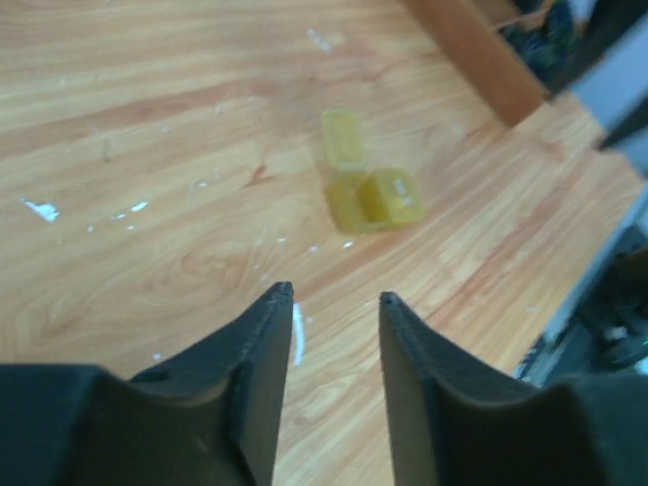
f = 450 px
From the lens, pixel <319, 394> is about 23.6 cm away.
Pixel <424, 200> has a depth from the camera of 34.4 cm.
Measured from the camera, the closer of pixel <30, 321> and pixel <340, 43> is pixel <30, 321>.
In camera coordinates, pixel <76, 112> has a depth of 24.1 cm.
